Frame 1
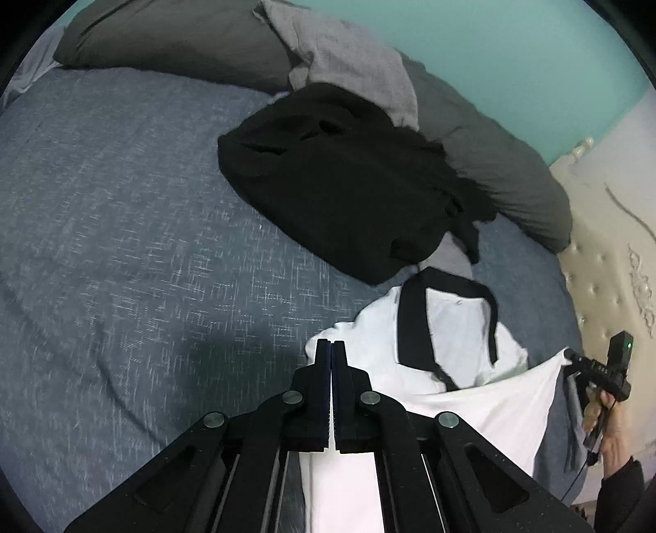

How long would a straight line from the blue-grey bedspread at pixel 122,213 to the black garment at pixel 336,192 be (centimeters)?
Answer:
~22.7 cm
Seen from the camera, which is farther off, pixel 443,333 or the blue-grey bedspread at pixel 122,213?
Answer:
pixel 443,333
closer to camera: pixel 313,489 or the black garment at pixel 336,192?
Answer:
pixel 313,489
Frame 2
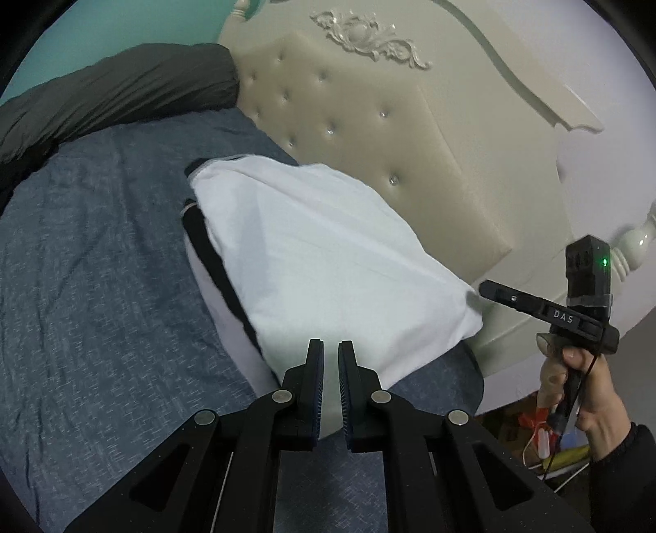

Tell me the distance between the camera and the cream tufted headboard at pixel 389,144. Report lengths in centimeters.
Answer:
~46.0 cm
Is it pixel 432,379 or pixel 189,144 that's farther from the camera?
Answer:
pixel 189,144
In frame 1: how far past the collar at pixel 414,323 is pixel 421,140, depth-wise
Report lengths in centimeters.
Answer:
~8.4 cm
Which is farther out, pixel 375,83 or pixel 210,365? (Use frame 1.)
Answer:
pixel 375,83
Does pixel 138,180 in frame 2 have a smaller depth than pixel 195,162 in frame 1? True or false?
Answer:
false
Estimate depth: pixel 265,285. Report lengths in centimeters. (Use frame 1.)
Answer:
~22.2 cm
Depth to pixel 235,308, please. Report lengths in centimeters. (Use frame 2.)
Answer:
~26.8 cm
